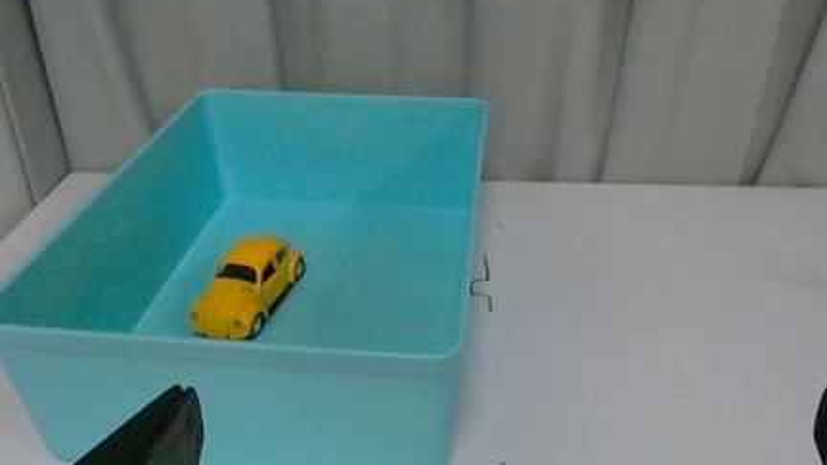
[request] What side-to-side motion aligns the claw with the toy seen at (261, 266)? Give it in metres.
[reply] 0.115 left
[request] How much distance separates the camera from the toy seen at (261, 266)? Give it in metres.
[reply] 0.491
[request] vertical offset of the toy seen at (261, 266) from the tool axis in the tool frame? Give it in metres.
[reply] 0.196 down
